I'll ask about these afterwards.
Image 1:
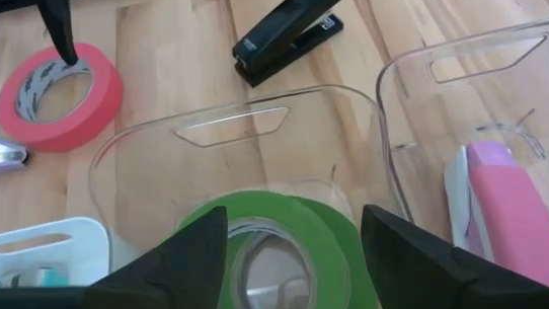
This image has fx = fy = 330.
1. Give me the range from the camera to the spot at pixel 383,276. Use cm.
8.9 cm.
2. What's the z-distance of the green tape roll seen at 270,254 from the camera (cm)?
25.7 cm.
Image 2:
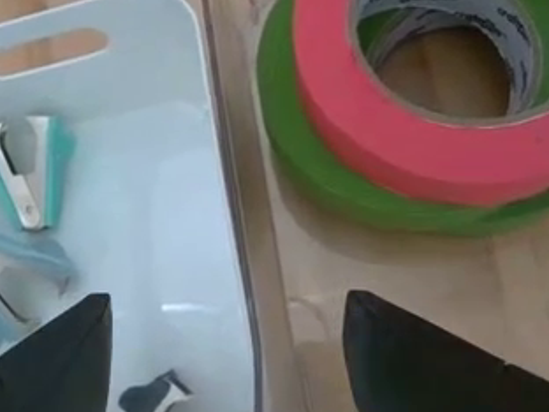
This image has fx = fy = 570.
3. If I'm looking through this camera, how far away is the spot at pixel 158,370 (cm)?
24.6 cm.
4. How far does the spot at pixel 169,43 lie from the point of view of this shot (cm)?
23.5 cm.
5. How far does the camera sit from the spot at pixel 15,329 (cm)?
24.1 cm.
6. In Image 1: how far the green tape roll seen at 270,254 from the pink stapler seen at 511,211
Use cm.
16.4 cm.
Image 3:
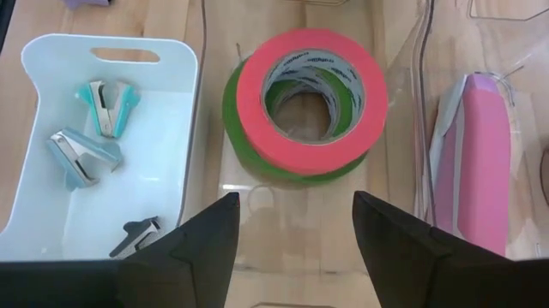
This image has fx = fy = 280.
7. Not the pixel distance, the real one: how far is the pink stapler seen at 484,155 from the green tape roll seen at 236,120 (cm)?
20.3 cm.
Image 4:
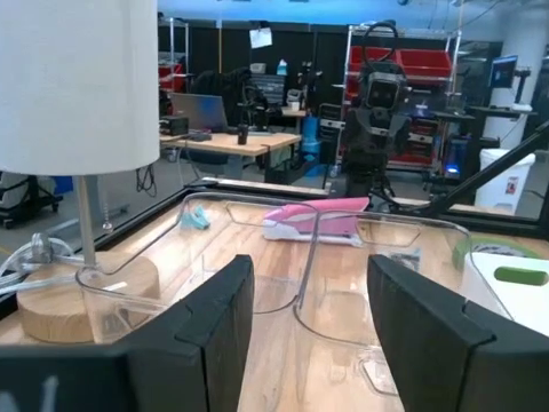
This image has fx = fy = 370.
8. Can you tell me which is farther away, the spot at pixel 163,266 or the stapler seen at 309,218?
The stapler seen at 309,218.
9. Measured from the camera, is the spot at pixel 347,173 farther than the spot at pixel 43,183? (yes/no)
No.
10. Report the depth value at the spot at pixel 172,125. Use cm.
250.9 cm.
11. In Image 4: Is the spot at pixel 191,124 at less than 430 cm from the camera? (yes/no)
Yes.
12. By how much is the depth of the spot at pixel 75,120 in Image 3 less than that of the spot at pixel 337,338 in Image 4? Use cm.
10.4 cm.
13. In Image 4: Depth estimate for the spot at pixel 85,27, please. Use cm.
29.9 cm.
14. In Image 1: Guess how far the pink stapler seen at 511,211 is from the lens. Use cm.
20.0 cm.
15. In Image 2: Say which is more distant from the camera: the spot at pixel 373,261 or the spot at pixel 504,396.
The spot at pixel 373,261.
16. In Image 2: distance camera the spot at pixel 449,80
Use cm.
27.7 cm.
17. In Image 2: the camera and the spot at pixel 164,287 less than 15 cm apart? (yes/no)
No.
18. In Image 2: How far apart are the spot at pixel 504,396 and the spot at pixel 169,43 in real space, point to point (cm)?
20.0 cm.
